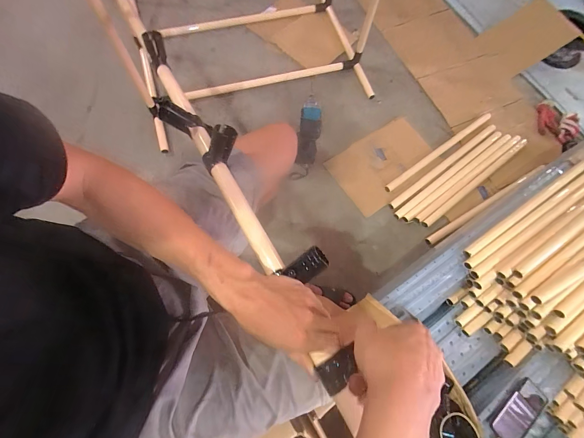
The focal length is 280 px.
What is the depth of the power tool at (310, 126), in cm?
93.7
